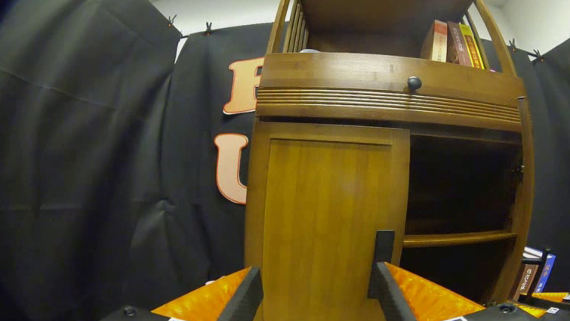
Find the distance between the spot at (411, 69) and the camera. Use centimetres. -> 9.7
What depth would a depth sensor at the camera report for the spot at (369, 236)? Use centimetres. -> 9.9
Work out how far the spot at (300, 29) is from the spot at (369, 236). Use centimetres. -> 19.1
